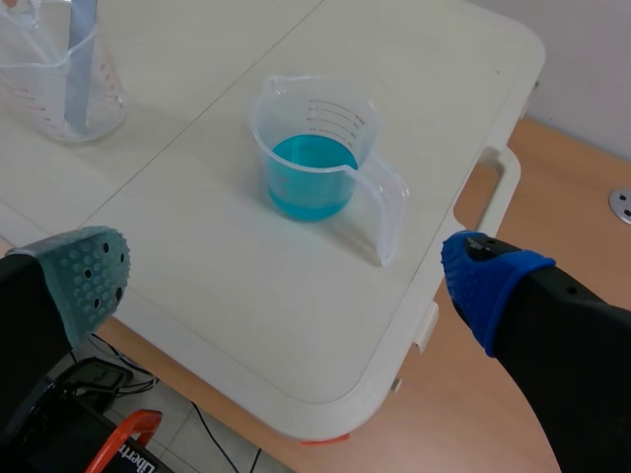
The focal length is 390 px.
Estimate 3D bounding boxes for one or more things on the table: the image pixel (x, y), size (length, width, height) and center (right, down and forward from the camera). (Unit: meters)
- clear plastic measuring cup: [315, 136], [0.140, 0.090, 0.083], [0.017, -0.058, 0.319] m

